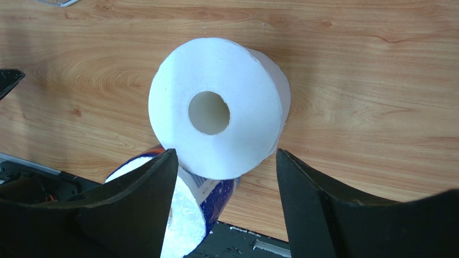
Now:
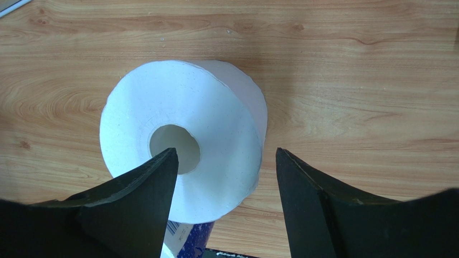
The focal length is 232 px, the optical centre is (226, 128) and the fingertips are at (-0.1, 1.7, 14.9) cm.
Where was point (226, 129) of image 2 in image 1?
[254, 98]
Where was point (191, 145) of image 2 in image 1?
[223, 110]
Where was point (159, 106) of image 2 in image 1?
[201, 75]
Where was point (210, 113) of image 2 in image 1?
[242, 83]
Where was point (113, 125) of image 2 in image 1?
[161, 89]
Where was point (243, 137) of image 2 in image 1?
[267, 106]
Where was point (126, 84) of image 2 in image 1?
[175, 55]
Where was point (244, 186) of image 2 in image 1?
[264, 149]
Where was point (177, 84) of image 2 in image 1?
[218, 57]
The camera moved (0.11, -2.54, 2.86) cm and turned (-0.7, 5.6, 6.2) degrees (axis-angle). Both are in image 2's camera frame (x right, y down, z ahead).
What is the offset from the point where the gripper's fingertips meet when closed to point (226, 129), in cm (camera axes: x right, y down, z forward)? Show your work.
Same point in image 1: (254, 98)
Lens distortion: small
Corrected for the turn = (254, 98) rotated by (0.7, -5.6, -6.2) degrees = (228, 94)
Disparity in y = 94 - 129 = -35 px
Pixels from centre = 94 - 128 = -34 px
Depth = (focal length × move down - pixels from centre × move ahead) / disparity = (232 × (-2.54) - (-34) × 2.86) / (-35) = (-589.28 - (-97.24)) / (-35) = -492.04 / (-35) = 14.1 cm
Right of the camera = (x - centre x) × depth / focal length = (226 - 226) × 14.1 / 232 = 0.0 cm
Down from the camera = (y - centre y) × depth / focal length = (129 - 128) × 14.1 / 232 = 0.1 cm
Offset = (right, down, depth) - fingertips = (0.0, 0.1, 14.1) - (-0.1, 1.7, 14.9) = (0.1, -1.6, -0.8) cm
Between the fingers? maybe
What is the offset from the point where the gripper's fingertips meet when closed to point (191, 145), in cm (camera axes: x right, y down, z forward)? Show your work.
Same point in image 1: (223, 110)
Lens distortion: small
Corrected for the turn = (223, 110) rotated by (0.7, -5.6, -6.2) degrees = (198, 109)
Disparity in y = 109 - 145 = -36 px
Pixels from centre = 109 - 128 = -19 px
Depth = (focal length × move down - pixels from centre × move ahead) / disparity = (232 × (-2.54) - (-19) × 2.86) / (-36) = (-589.28 - (-54.34)) / (-36) = -534.94 / (-36) = 14.9 cm
Right of the camera = (x - centre x) × depth / focal length = (191 - 226) × 14.9 / 232 = -2.2 cm
Down from the camera = (y - centre y) × depth / focal length = (145 - 128) × 14.9 / 232 = 1.1 cm
Offset = (right, down, depth) - fingertips = (-2.2, 1.1, 14.9) - (-0.1, 1.7, 14.9) = (-2.1, -0.6, 0.0) cm
Between the fingers? maybe
